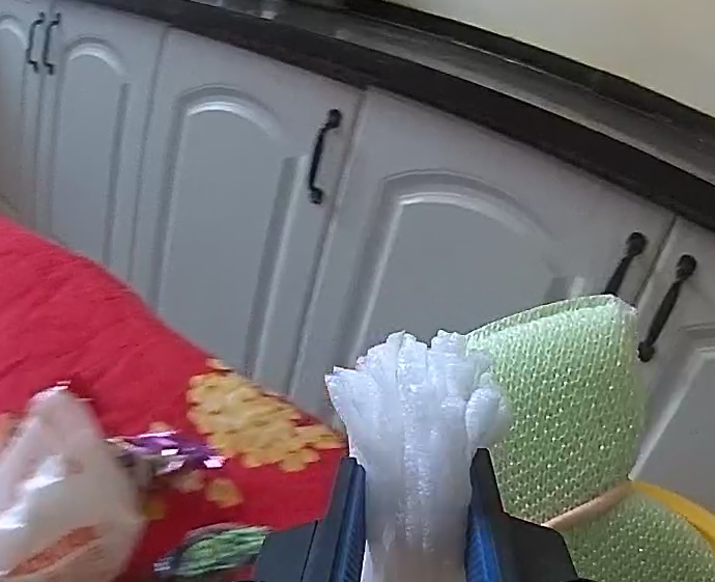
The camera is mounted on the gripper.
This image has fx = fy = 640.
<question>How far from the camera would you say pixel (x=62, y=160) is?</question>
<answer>approximately 119 cm</answer>
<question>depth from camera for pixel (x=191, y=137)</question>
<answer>approximately 96 cm</answer>
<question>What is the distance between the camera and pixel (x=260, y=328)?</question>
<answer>approximately 98 cm</answer>
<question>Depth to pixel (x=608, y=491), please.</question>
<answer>approximately 16 cm</answer>
